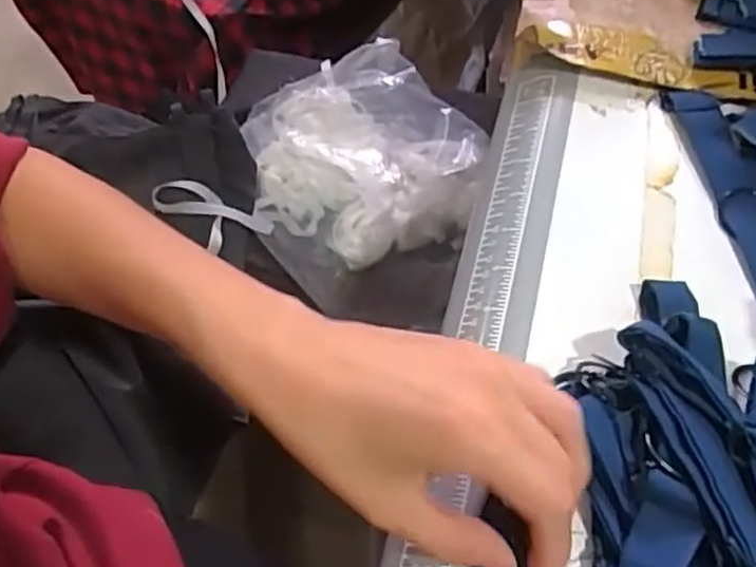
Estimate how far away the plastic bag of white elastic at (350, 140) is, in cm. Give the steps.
Edge pixels: (243, 139), (486, 139)
Real span ≈ 24.5 cm
Apparent span = 486 − 243 = 243 px
Focal length ≈ 750 px
Distance from the camera = focal length × real span / apparent span = 750 × 24.5 / 243 = 75.6 cm
